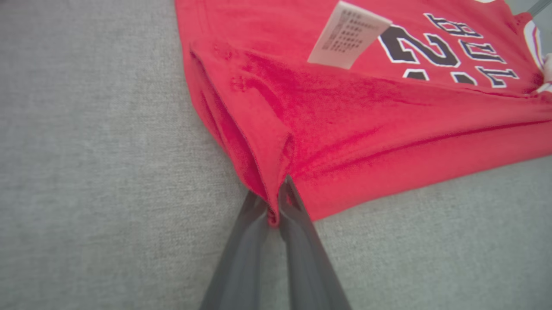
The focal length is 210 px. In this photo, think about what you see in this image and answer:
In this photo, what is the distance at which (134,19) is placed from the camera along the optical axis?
4.63 inches

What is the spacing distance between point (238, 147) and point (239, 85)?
3.2 centimetres

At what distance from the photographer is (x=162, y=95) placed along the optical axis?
0.337ft

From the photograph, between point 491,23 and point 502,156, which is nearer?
point 502,156

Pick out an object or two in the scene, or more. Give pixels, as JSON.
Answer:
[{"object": "white label", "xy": [347, 36]}]

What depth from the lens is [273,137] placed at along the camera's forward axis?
0.090m

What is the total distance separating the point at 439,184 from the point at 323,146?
0.252 feet

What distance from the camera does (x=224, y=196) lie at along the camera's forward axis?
0.092m

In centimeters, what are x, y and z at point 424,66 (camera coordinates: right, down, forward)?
(10.9, -6.0, 15.2)

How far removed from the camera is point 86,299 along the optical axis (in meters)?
0.070

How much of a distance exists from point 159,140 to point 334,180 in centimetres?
8.3

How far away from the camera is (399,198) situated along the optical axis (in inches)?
4.44

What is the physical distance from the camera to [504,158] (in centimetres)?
14.0

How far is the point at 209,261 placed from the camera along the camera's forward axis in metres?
0.083

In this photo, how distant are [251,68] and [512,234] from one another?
18.6 centimetres

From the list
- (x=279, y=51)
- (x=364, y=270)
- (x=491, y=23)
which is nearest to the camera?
(x=364, y=270)

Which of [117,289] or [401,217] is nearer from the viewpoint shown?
[117,289]

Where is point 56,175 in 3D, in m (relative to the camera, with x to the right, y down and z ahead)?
(-0.086, 0.010, 0.081)
